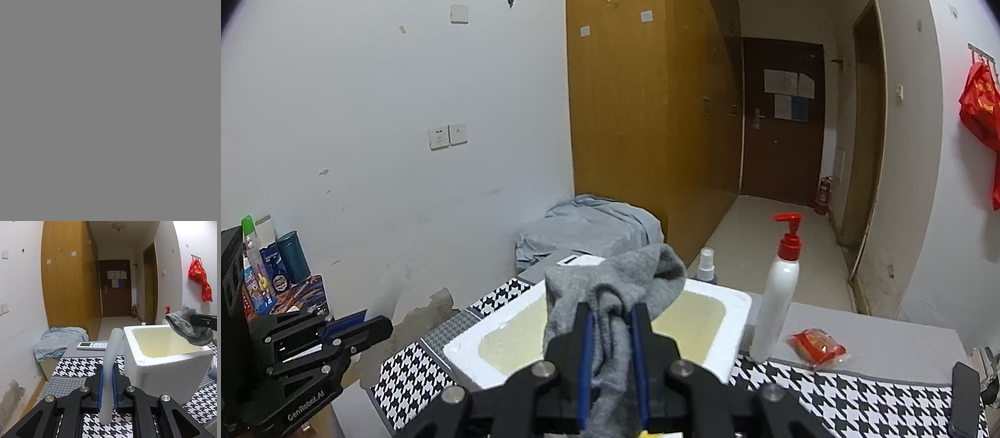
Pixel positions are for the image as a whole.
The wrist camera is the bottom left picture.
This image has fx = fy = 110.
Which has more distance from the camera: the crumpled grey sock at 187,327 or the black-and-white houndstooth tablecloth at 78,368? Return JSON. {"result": "black-and-white houndstooth tablecloth"}
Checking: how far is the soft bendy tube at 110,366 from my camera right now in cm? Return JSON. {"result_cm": 10.9}
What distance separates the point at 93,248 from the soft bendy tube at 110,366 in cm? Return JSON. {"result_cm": 281.8}
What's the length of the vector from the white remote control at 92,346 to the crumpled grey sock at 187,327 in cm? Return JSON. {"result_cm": 43.0}
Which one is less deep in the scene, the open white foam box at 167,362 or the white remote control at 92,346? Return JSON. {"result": "open white foam box"}
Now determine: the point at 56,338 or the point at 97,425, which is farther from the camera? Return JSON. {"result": "point at 56,338"}
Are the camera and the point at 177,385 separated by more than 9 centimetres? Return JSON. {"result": true}
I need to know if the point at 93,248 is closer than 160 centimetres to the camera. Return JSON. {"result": false}
